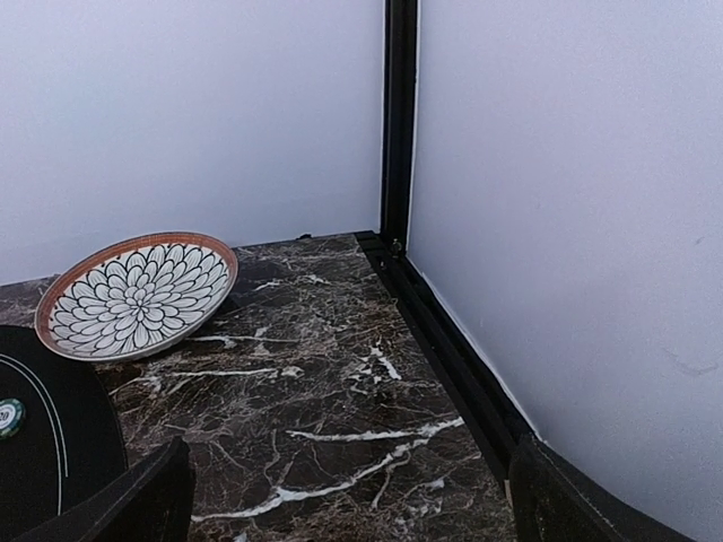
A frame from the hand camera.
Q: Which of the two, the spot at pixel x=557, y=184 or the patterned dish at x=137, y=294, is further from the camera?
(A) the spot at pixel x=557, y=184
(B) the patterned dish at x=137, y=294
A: B
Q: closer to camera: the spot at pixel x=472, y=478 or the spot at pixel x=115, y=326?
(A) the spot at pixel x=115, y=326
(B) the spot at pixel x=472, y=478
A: B
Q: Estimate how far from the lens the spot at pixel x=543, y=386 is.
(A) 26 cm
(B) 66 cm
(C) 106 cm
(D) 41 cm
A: A
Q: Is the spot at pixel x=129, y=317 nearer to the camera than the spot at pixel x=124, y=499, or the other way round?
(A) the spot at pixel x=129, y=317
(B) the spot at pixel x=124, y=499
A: B
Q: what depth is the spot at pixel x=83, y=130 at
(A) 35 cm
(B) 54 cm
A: A
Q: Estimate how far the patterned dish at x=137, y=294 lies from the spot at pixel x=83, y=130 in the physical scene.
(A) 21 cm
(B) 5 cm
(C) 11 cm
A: A
